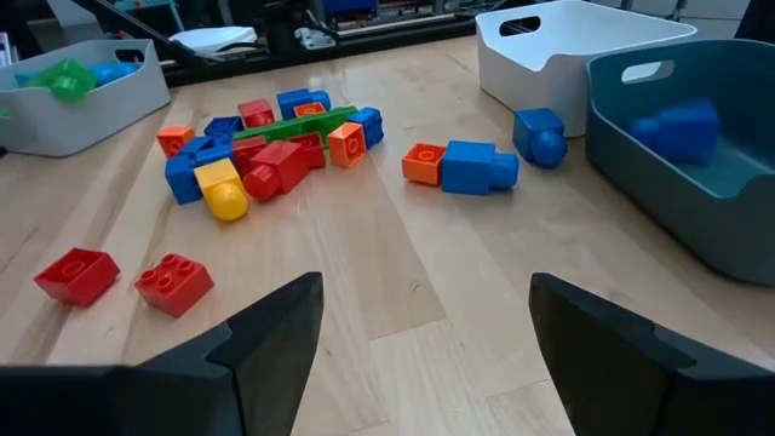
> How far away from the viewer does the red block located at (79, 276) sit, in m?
0.255 metres.
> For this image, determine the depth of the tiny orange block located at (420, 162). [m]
0.331 metres.
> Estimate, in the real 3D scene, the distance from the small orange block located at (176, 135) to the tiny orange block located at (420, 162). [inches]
10.2 inches.
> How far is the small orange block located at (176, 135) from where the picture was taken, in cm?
40.1 centimetres.
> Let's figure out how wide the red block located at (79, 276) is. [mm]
44 millimetres.
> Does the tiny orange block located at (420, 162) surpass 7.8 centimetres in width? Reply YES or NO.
NO.
